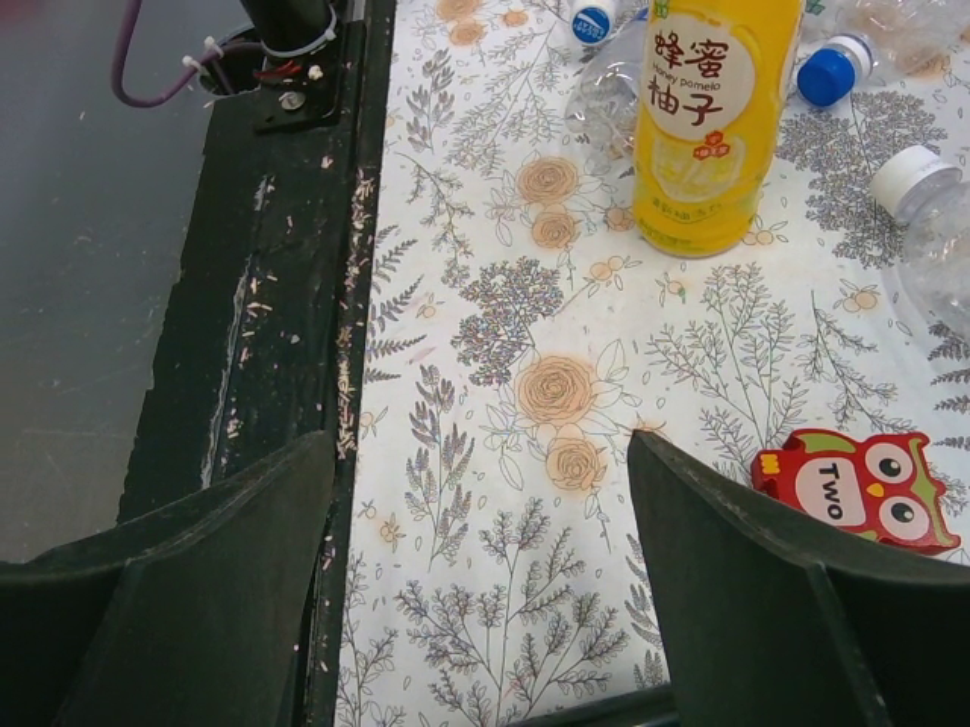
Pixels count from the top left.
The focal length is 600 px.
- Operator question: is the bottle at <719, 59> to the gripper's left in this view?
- no
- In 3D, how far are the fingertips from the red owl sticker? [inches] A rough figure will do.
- 7 inches
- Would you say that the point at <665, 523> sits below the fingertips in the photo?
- yes
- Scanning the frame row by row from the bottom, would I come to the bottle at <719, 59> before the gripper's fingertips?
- no
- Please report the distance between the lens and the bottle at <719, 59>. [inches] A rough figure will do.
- 9 inches
